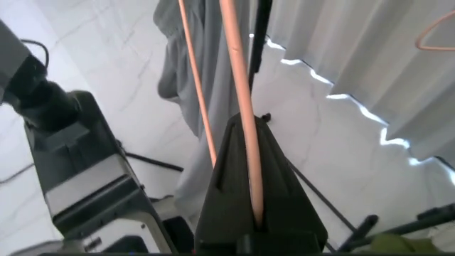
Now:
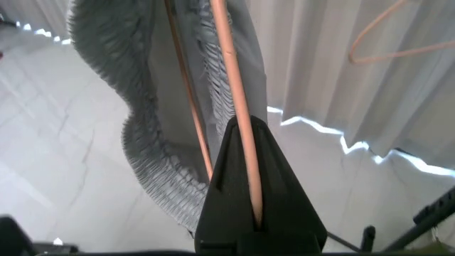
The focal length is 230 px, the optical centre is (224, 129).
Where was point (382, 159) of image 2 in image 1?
[418, 162]
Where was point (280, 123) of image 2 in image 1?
[326, 95]
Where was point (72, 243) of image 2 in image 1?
[118, 140]
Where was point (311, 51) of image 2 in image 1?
[389, 28]
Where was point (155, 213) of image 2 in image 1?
[187, 138]
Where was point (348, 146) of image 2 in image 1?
[387, 139]
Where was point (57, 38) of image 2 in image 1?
out of view
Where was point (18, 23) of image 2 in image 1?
out of view
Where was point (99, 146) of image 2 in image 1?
[153, 67]
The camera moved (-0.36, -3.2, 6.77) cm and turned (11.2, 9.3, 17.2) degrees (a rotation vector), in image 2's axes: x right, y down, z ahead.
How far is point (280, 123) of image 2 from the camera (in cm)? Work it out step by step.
In image 1: (326, 95)
Lens distortion: small
Corrected for the turn = (326, 95) rotated by (-11.2, -9.3, -17.2) degrees = (276, 119)
Shift in x = 276 - 280 = -4 px, too small to triangulate
Depth by eye ≈ 152.6 cm
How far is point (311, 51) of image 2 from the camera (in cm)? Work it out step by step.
In image 1: (389, 28)
Lens distortion: small
Corrected for the turn = (389, 28) rotated by (-11.2, -9.3, -17.2) degrees = (305, 52)
Shift in x = 305 - 311 = -6 px, too small to triangulate
Depth by eye ≈ 120.3 cm
